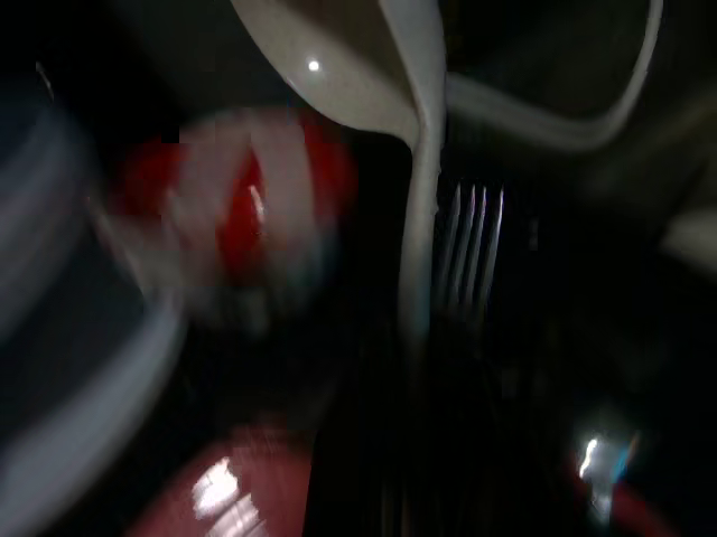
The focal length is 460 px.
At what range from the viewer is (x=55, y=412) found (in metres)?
0.223

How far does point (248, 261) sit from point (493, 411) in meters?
0.170

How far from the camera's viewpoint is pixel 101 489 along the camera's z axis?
0.212m

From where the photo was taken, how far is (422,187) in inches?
3.62

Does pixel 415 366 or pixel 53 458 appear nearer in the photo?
pixel 415 366

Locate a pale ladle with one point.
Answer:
(370, 79)

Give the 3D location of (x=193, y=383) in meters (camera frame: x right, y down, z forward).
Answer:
(-0.086, 0.060, 0.233)

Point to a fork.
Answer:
[471, 241]

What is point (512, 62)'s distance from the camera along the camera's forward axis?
1.310ft

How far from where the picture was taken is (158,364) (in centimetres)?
23.9

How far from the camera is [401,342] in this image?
86 millimetres

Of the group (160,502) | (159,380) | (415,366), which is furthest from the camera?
(159,380)

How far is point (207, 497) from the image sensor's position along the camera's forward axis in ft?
0.595

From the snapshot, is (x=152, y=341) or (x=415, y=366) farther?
(x=152, y=341)

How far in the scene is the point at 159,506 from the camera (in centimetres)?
18.7

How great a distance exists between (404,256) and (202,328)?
190 millimetres

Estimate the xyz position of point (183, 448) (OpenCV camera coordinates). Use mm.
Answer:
(-82, 83, 208)

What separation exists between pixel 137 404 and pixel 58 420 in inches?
1.43

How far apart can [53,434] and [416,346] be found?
21.7 cm
